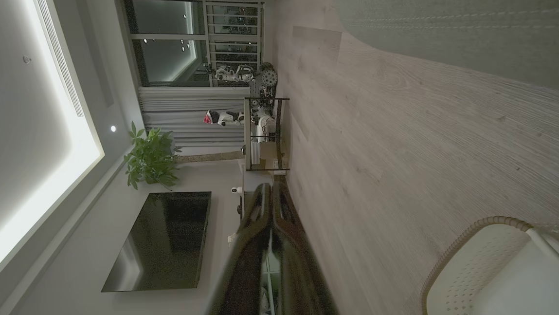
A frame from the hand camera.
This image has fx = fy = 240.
foreground pick, the surface at (192, 238) vs the surface at (103, 58)	the surface at (192, 238)
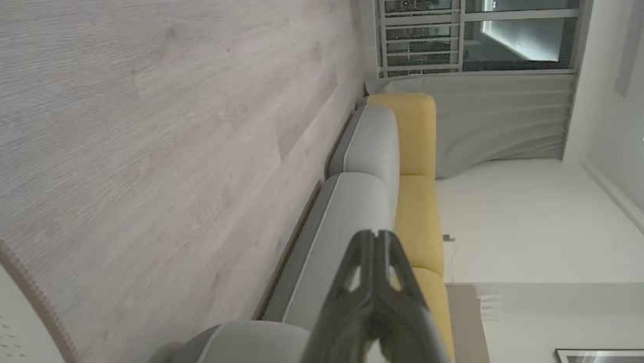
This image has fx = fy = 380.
foreground pick, the surface at (236, 171) vs the surface at (51, 129)	the surface at (51, 129)
